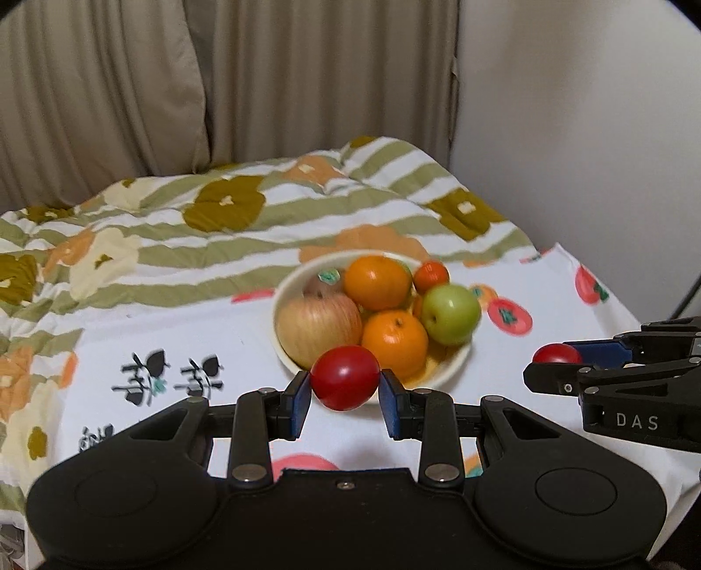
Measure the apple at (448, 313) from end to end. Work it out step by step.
Physical size ≈ 5.4 cm
Endpoints: (435, 340), (463, 286)
Size in the image = √((463 − 435)² + (340 − 286)²) = 61 px
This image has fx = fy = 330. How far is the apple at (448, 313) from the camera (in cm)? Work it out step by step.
Depth = focal length × physical size / size in the image = 330 × 5.4 / 61 = 29.2 cm
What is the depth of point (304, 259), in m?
0.705
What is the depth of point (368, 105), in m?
1.165
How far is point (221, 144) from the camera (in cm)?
105.9
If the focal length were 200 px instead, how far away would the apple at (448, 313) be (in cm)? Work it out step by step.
Depth = focal length × physical size / size in the image = 200 × 5.4 / 61 = 17.7 cm
